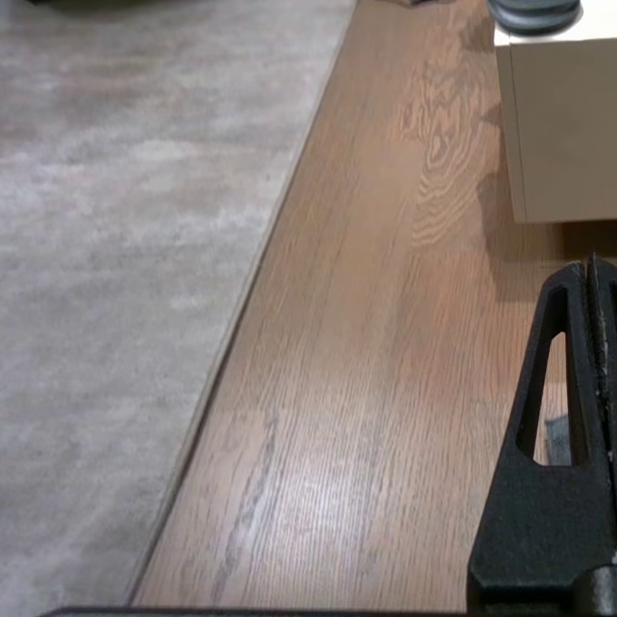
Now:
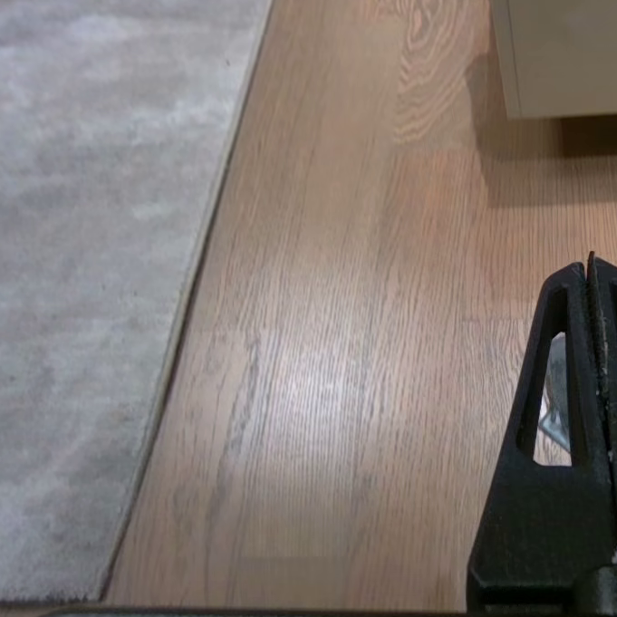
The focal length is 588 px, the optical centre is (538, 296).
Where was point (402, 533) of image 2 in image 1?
[405, 607]
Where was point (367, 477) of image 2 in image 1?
[373, 551]
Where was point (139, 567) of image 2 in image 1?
out of view
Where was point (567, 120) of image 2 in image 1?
[568, 225]
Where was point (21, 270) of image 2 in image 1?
[62, 353]
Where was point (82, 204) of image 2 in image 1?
[125, 296]
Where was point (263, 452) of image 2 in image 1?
[273, 526]
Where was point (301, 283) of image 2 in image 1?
[320, 367]
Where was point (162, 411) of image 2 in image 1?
[179, 486]
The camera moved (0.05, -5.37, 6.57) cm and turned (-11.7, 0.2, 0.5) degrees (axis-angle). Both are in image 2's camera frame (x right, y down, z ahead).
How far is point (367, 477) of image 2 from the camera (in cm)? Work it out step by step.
Match in image 1: (373, 551)
Lens distortion: small
With the camera's turn undone = (373, 551) rotated by (11.7, -0.2, -0.5) degrees = (383, 420)
Parallax in y = 420 − 477 = -57 px
Pixels from centre = 420 − 296 = 124 px
Depth = (focal length × move down − pixels from centre × move ahead) / parallax = (588 × (-5.37) − 124 × 6.57) / (-57) = (-3157.56 − 814.68) / (-57) = -3972.24 / (-57) = 69.7 cm
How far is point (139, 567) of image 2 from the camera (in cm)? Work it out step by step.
Match in image 1: out of view, so can't triangulate
Depth ≈ 67.6 cm
